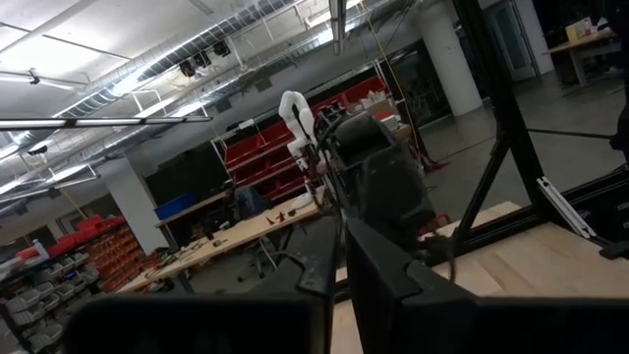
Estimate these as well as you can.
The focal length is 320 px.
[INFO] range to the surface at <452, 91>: 5.1 metres
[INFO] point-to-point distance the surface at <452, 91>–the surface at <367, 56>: 1.5 metres
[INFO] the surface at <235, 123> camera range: 5.1 metres
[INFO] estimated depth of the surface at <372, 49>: 5.0 metres
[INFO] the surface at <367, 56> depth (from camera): 5.1 metres
